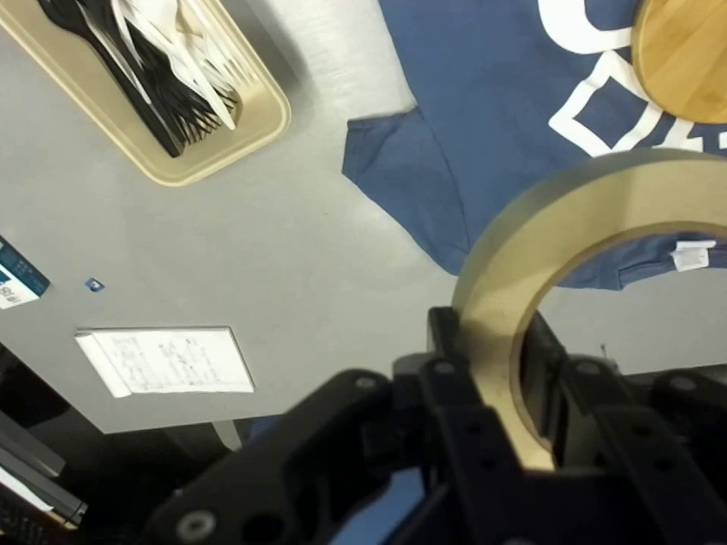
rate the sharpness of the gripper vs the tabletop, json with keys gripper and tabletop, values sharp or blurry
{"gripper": "blurry", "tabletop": "sharp"}
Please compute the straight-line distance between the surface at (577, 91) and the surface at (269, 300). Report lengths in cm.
Around 39.5 centimeters
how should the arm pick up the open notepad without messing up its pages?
Grip it gently by the bound edge so the loose pages don't crease or tear.
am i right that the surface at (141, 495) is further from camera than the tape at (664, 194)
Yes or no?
Yes
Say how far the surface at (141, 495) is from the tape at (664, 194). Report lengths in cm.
Around 232.5 centimeters
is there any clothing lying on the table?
Yes, a blue garment with white printing is spread out on it.
